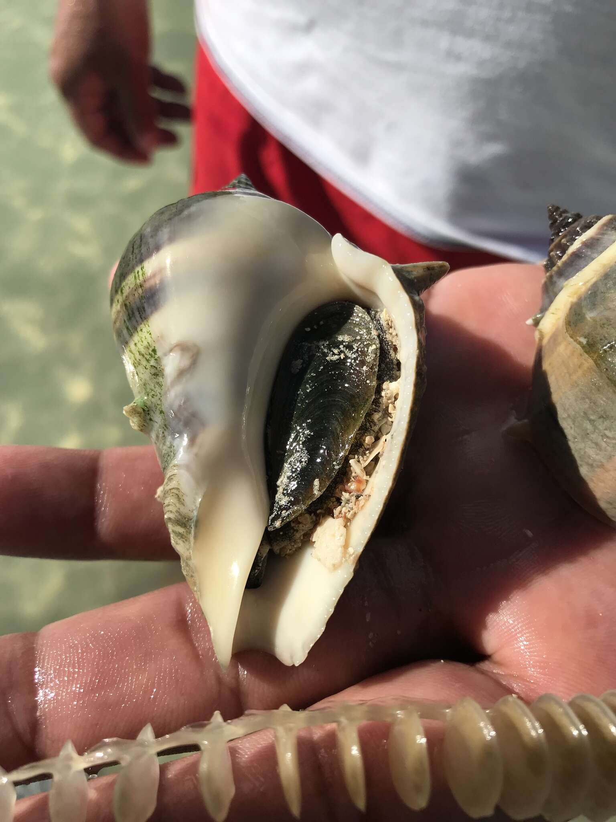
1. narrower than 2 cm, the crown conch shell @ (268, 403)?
No.
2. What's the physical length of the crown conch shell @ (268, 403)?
7.6 cm or so.
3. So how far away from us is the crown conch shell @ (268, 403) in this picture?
14.0 cm or so.
